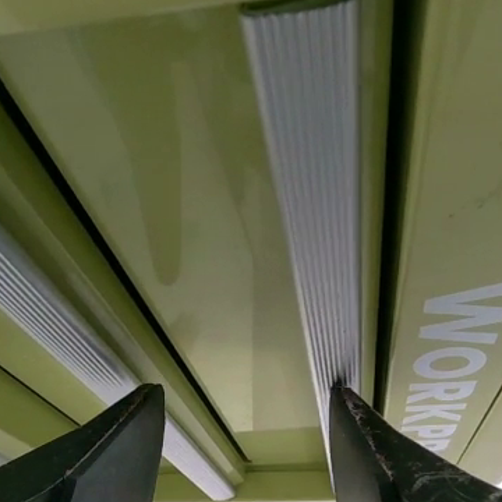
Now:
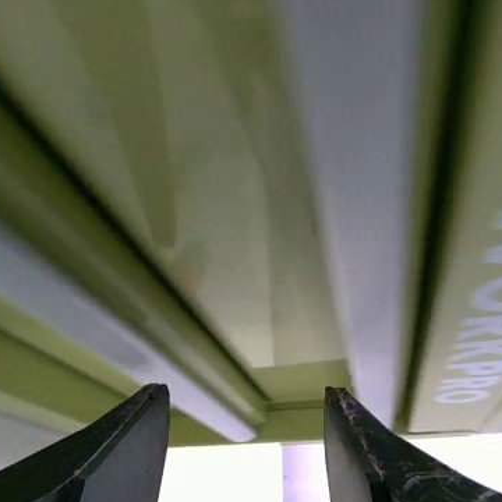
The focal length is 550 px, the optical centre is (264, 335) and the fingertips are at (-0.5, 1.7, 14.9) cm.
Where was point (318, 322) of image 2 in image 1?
[294, 388]
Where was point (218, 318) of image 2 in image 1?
[204, 378]
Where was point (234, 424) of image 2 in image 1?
[214, 480]
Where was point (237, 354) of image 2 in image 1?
[219, 413]
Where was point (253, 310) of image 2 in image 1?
[236, 367]
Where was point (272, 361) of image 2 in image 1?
[251, 426]
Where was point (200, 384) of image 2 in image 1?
[183, 431]
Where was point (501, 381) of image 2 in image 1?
[451, 444]
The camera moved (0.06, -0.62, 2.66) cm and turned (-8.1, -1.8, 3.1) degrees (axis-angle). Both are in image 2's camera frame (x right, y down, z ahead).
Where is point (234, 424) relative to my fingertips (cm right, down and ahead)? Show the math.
In image 1: (214, 480)
Lens distortion: small
With the camera's turn undone = (214, 480) rotated by (8.1, 1.8, -3.1) degrees = (238, 401)
Shift in y = 401 - 424 = -23 px
Pixels from centre = 401 - 335 = 66 px
Depth = (focal length · move down - pixels from centre · move ahead) / shift = (550 · (-0.62) - 66 · 2.66) / (-23) = (-341 - 175.56) / (-23) = -516.56 / (-23) = 22.5 cm
Right of the camera = (x - centre x) · depth / focal length = (234 - 264) · 22.5 / 550 = -1.2 cm
Down from the camera = (y - centre y) · depth / focal length = (424 - 335) · 22.5 / 550 = 3.6 cm
Offset = (right, down, depth) - fingertips = (-1.2, 3.6, 22.5) - (-0.5, 1.7, 14.9) = (-0.7, 1.9, 7.6) cm
Between the fingers? no
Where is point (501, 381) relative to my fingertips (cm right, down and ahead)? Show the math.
In image 1: (451, 444)
Lens distortion: small
With the camera's turn undone = (451, 444) rotated by (8.1, 1.8, -3.1) degrees = (471, 355)
Shift in x = 471 - 501 = -30 px
Pixels from centre = 471 - 264 = 207 px
Depth = (focal length · move right - pixels from centre · move ahead) / shift = (550 · 0.06 - 207 · 2.66) / (-30) = (33 - 550.62) / (-30) = -517.62 / (-30) = 17.3 cm
Right of the camera = (x - centre x) · depth / focal length = (501 - 264) · 17.3 / 550 = 7.5 cm
Down from the camera = (y - centre y) · depth / focal length = (381 - 335) · 17.3 / 550 = 1.4 cm
Offset = (right, down, depth) - fingertips = (7.5, 1.4, 17.3) - (-0.5, 1.7, 14.9) = (8.0, -0.3, 2.4) cm
Between the fingers? no
